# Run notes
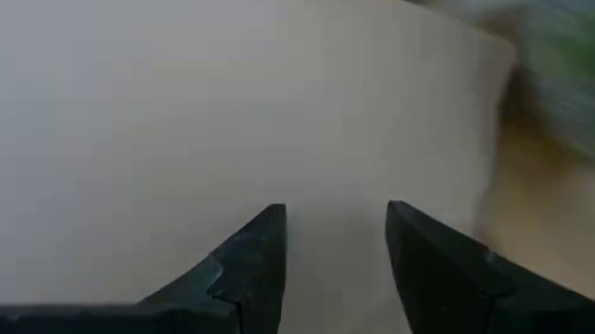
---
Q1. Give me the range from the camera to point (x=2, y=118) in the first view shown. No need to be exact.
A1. About 11 cm from the camera.

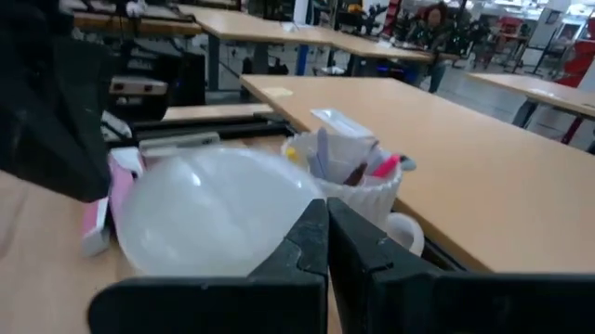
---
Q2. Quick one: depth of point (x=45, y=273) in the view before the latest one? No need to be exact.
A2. About 10 cm.

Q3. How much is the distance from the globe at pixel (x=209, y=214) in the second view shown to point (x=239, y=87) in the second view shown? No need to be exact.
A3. 341 cm

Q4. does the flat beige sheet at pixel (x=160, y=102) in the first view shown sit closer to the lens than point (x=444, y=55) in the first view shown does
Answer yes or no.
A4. Yes.

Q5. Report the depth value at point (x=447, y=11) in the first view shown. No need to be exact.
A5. The camera is 16 cm from point (x=447, y=11) in the first view shown.

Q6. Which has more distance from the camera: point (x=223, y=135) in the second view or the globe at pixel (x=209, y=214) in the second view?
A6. That would be point (x=223, y=135) in the second view.

